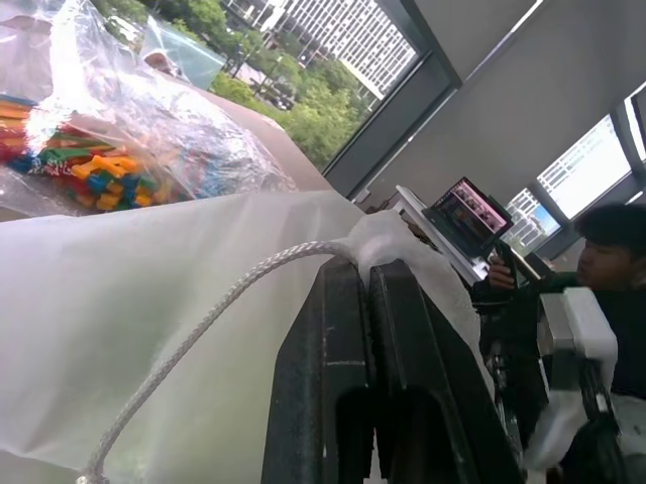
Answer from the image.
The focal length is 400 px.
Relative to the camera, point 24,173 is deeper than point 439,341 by 0.176 m.
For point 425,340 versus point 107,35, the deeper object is point 107,35.
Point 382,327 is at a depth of 0.069 m.
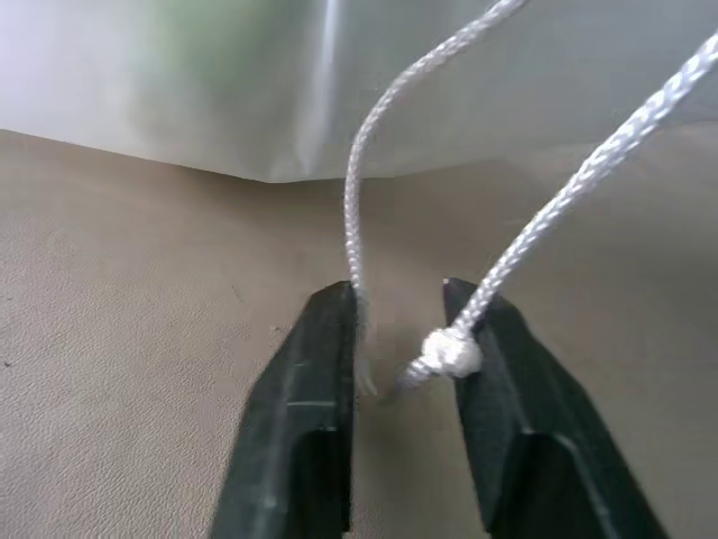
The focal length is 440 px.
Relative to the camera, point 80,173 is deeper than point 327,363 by 0.056 m.
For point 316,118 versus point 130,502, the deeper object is point 316,118.
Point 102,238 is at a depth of 0.117 m.
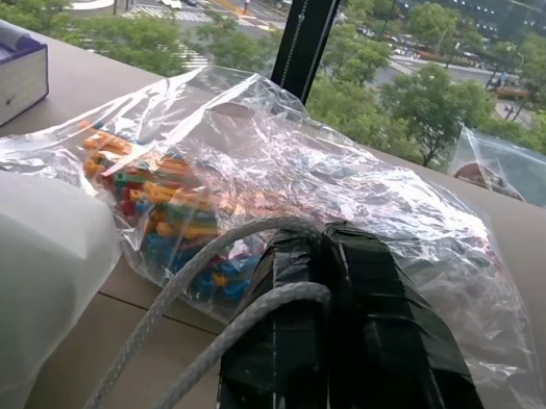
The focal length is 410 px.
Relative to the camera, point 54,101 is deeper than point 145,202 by 0.161 m.
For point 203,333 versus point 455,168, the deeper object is point 455,168.
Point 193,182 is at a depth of 0.293 m.
